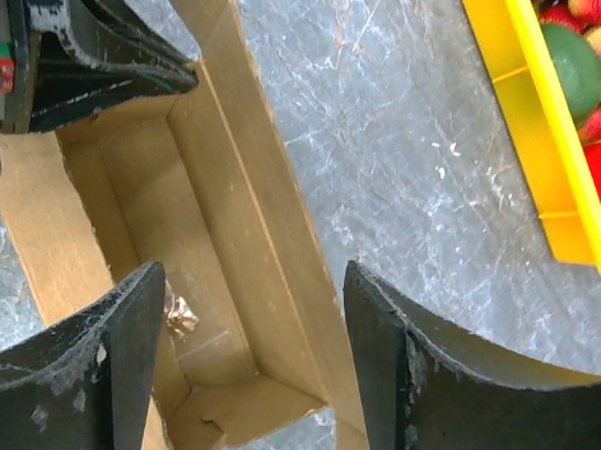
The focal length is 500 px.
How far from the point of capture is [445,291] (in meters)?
0.411

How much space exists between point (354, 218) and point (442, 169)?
93 mm

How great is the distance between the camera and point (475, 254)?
0.426m

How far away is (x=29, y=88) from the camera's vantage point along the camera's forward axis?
14.9cm

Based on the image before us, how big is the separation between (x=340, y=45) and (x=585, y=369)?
36.4cm

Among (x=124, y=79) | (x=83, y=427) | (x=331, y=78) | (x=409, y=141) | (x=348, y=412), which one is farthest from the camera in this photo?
(x=409, y=141)

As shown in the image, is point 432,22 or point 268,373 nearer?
point 268,373

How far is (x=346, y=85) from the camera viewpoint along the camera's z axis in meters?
0.383

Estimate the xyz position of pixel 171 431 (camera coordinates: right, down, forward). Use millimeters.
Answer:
(-69, 110, 261)

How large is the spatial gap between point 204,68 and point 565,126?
294 millimetres

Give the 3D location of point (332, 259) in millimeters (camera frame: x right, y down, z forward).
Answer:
(23, 26, 370)

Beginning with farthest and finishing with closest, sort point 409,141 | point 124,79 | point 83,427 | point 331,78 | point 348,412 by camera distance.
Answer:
1. point 409,141
2. point 331,78
3. point 348,412
4. point 124,79
5. point 83,427

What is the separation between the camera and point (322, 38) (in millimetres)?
376

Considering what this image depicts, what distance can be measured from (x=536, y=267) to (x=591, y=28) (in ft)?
0.678

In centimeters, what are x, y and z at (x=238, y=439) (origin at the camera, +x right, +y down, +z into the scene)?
(-2.9, 10.2, 23.6)

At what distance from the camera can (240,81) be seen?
0.624 ft

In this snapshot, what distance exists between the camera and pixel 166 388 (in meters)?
0.299

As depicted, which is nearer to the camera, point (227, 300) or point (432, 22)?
point (227, 300)

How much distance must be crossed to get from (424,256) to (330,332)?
0.218 metres

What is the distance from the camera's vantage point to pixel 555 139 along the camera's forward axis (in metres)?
0.396

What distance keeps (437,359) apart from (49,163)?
18.9 centimetres

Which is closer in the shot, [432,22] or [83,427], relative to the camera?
[83,427]

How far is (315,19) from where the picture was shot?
0.374 meters
